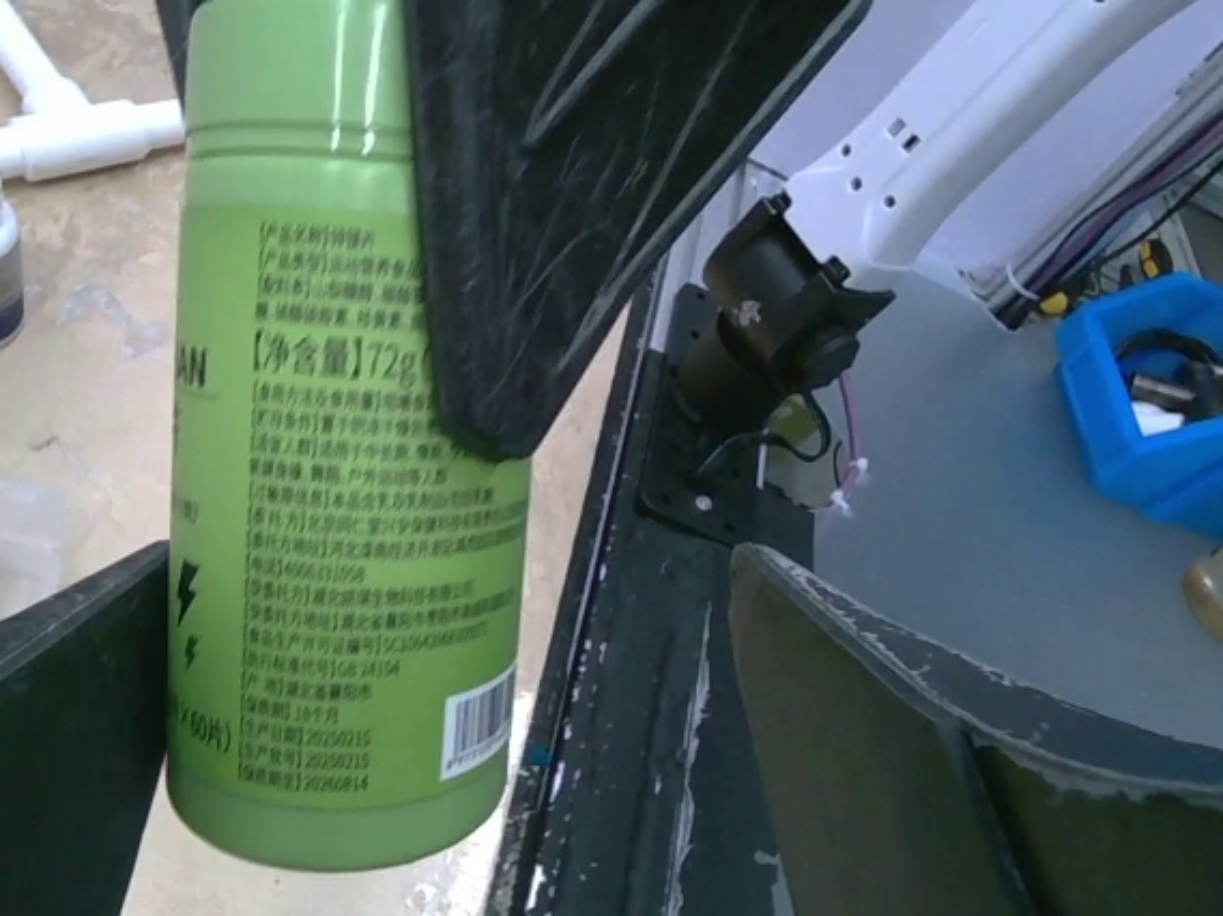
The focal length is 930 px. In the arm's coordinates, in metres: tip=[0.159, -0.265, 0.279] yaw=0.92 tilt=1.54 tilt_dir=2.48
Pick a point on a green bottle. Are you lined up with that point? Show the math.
Green bottle: pixel (347, 523)
Where the gripper would land if lowered straight down: (462, 561)
Error right in the picture ≈ -0.024 m
Error up in the picture ≈ -0.018 m (measured parallel to the ground, though from here the point appears above the landing spot)
Picture right, in the arm's axes = (cos(yaw), sin(yaw)) = (cos(0.92), sin(0.92)) = (0.606, 0.796)
Picture up, in the arm's axes = (-sin(yaw), cos(yaw)) = (-0.796, 0.606)
Move = error right × picture right + error up × picture up = -0.024 × (0.606, 0.796) + (-0.018) × (-0.796, 0.606) = (0.000, -0.030) m
Goal = tip + move = (0.159, -0.265) + (0.000, -0.030) = (0.159, -0.295) m
Distance to move = √(0.000² + (-0.030)²) = 0.030 m
Lined up (within 0.02 m)? 0.030 ≥ 0.02, so no
